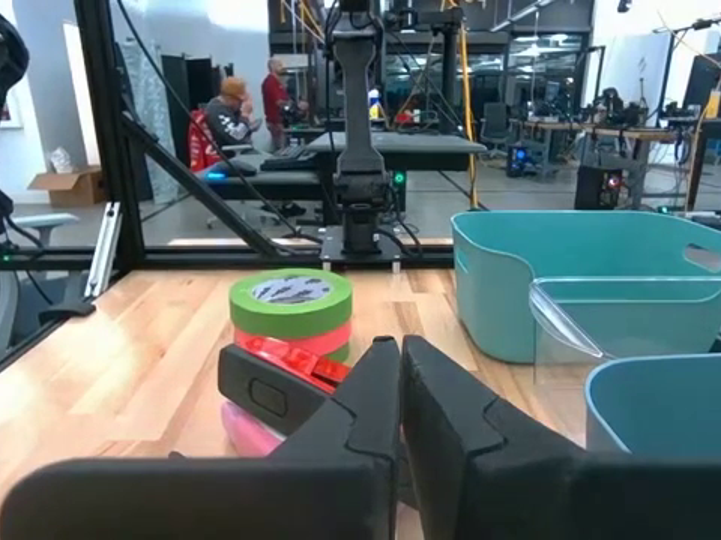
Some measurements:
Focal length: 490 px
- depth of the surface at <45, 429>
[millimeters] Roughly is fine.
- 394 millimetres.
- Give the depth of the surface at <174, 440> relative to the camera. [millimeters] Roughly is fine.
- 383 millimetres.
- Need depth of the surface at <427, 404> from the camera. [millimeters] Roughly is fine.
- 80 millimetres.
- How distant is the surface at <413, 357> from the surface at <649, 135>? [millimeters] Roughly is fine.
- 4471 millimetres.
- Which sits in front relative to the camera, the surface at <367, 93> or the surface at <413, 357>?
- The surface at <413, 357>.
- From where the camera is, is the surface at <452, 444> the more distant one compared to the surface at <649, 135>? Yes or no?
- No.
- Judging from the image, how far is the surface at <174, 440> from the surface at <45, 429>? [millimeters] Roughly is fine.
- 112 millimetres.
